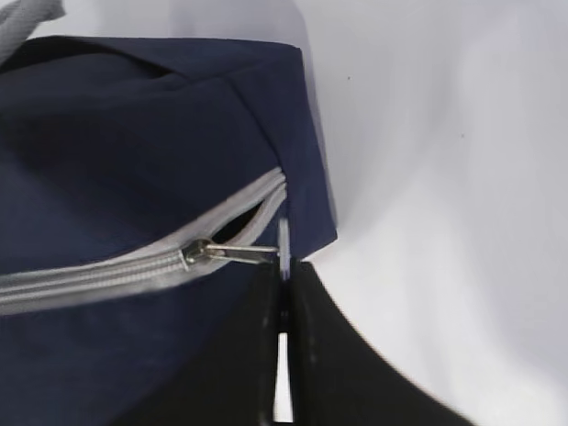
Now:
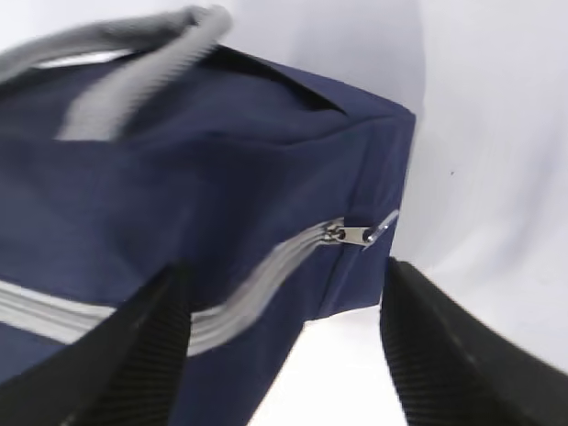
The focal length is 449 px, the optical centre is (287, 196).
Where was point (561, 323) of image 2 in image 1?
[488, 171]
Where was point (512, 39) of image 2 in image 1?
out of view
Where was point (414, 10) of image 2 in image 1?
out of view
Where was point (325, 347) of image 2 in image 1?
hidden
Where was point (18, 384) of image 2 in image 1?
on the gripper
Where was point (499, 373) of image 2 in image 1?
on the gripper
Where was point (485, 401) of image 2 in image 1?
on the gripper
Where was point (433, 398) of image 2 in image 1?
on the gripper
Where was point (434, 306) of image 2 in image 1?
on the gripper
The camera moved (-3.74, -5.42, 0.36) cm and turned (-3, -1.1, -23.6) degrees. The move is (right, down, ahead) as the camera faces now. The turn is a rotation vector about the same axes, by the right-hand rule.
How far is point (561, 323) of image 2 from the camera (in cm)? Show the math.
Match in image 1: (488, 171)
Lens distortion: small
With the camera's turn undone = (488, 171) rotated by (3, 1.1, 23.6) degrees = (496, 233)
Disparity in y = 233 - 323 = -90 px
Pixels from centre = 233 - 196 = 37 px
Depth = (focal length × move down - pixels from centre × move ahead) / disparity = (449 × (-5.42) - 37 × 0.36) / (-90) = (-2433.58 - 13.32) / (-90) = -2446.9 / (-90) = 27.2 cm
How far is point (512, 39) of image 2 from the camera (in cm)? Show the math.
Match in image 1: out of view, so can't triangulate
Depth by eye ≈ 27.5 cm
